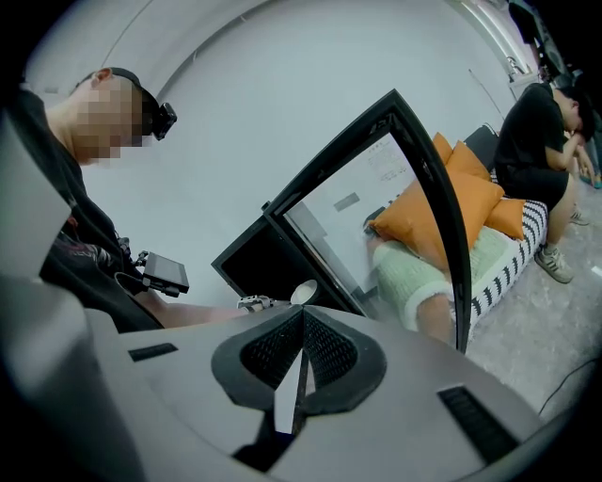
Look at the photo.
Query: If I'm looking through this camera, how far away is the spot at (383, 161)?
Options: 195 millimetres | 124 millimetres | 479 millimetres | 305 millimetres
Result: 195 millimetres
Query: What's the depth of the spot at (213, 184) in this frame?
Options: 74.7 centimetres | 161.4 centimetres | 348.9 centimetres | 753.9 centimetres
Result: 74.7 centimetres
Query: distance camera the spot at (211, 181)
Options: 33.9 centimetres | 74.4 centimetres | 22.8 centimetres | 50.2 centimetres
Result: 74.4 centimetres
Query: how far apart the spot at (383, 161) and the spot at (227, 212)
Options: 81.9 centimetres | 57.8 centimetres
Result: 81.9 centimetres
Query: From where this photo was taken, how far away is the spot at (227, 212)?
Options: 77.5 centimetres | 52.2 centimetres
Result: 77.5 centimetres
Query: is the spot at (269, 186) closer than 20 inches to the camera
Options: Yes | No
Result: No
